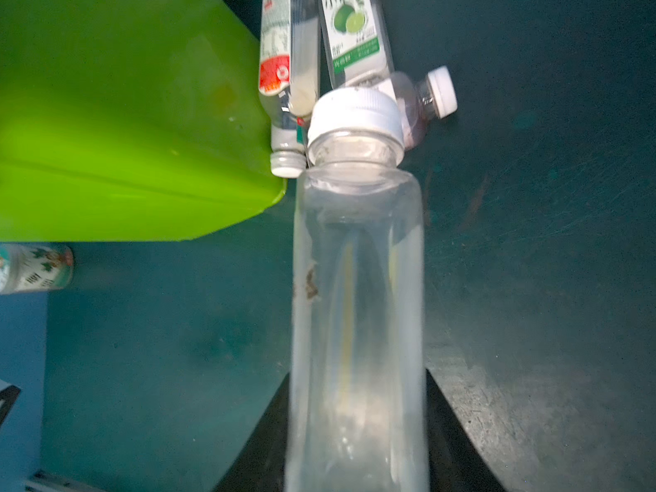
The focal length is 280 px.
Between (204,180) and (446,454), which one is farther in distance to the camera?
(204,180)

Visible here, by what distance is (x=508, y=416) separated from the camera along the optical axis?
24.2cm

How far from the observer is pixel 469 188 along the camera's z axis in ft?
0.851

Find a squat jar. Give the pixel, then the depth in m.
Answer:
(29, 269), 0.540 m

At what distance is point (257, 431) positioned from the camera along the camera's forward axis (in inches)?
2.91

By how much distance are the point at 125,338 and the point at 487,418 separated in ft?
1.783

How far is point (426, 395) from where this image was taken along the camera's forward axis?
3.39 inches

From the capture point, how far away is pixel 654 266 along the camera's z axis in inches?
7.76

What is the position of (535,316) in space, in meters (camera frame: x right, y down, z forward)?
(0.179, 0.056, 0.233)

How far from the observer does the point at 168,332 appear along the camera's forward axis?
0.456 metres

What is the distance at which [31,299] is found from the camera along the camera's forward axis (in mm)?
632

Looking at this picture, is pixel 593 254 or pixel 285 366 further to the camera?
pixel 285 366

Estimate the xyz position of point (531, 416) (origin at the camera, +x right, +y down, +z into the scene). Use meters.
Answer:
(0.172, 0.134, 0.234)

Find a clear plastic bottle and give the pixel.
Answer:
(357, 277)

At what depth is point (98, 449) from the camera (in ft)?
1.725

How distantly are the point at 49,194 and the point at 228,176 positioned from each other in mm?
124

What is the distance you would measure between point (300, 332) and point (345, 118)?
6.0cm

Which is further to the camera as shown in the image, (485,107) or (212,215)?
(212,215)

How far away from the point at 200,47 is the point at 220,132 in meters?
0.080
